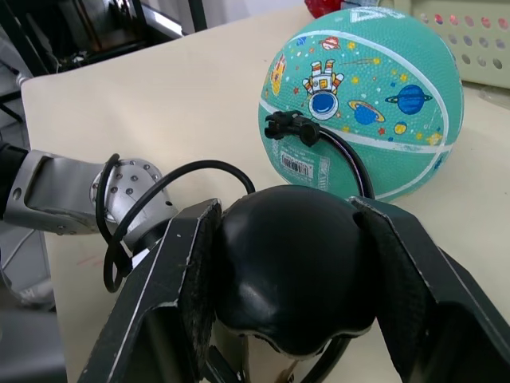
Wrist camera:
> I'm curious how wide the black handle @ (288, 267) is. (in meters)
0.037 meters
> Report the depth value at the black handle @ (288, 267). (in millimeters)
71 millimeters
